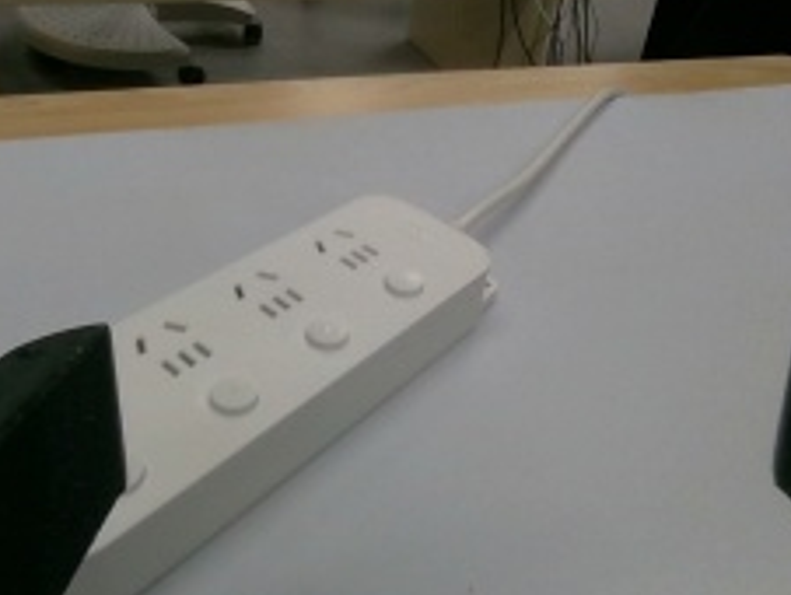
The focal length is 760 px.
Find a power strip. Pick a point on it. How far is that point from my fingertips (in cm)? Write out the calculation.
Where the fingertips would meet: pixel (436, 355), depth ~ 11.2 cm
Power strip: pixel (281, 358), depth ~ 24.6 cm
Ahead = object depth - fingertip depth = 24.6 - 11.2 = 13.4 cm
Right of the fingertips ~ -3.7 cm
Down from the fingertips ~ 0.9 cm
Total distance = sqrt(ahead**2 + right**2 + down**2) = sqrt(13.4**2 + (-3.7)**2 + 0.9**2) = 13.9 cm
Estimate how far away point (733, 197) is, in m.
0.43
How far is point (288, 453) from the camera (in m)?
0.24
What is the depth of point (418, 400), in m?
0.28
